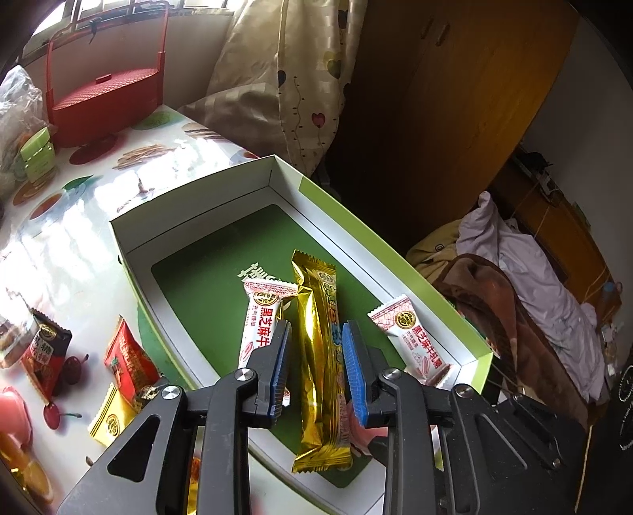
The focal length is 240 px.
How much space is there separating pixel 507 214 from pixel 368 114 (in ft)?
2.52

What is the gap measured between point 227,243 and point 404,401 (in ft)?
0.50

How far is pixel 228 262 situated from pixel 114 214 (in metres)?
0.12

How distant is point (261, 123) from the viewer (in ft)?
1.59

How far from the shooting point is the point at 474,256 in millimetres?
653

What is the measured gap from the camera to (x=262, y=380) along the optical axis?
0.08 metres

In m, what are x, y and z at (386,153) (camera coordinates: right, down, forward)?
(0.250, -0.389, 0.754)

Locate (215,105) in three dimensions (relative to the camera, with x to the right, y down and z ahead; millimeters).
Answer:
(-232, -378, 448)

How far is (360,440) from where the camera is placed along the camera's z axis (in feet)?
0.37

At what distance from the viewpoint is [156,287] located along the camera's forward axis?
134 mm

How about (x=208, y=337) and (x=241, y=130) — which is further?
(x=241, y=130)

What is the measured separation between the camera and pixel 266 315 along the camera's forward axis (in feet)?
0.42

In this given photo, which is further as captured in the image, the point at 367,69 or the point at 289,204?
the point at 367,69

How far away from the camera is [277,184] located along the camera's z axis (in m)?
0.21

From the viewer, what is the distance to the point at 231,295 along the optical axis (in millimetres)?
149

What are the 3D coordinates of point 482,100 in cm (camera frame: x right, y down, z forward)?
(50.3, -49.4, 46.7)

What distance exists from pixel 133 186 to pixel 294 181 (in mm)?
159

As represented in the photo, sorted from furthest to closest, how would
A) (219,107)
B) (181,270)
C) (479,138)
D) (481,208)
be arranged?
(481,208), (479,138), (219,107), (181,270)

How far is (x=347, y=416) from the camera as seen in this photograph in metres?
0.11

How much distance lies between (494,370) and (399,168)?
751 mm

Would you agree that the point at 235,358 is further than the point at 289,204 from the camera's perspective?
No

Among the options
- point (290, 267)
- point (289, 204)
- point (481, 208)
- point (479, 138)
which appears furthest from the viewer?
point (481, 208)

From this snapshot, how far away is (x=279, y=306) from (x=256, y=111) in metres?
0.52
